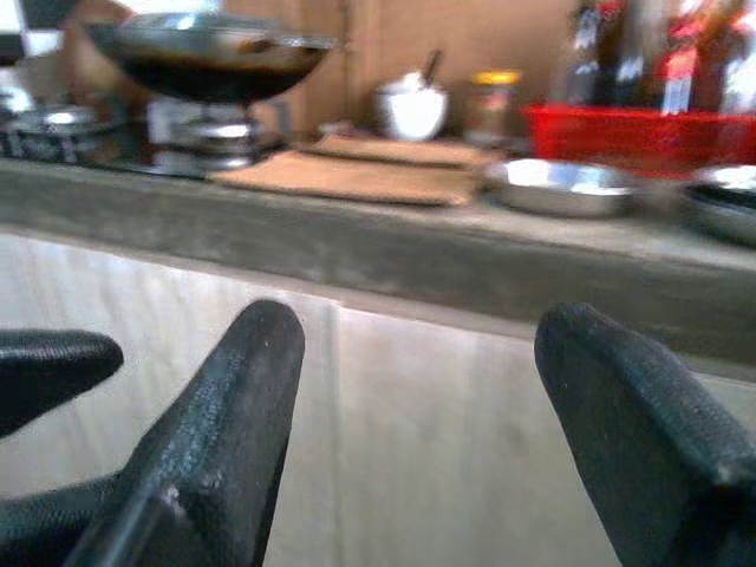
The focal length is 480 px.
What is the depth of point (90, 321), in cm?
64.9
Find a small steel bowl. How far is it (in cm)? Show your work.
Pixel: (526, 191)
Endpoints: (487, 181), (632, 195)
Size in the image = √((632 − 487)² + (195 − 181)²) = 146 px
Real size ≈ 12.8 cm
Depth = focal length × real size ÷ size in the image = 480 × 12.8 ÷ 146 = 42.1 cm
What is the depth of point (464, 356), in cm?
43.7
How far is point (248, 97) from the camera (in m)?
0.698
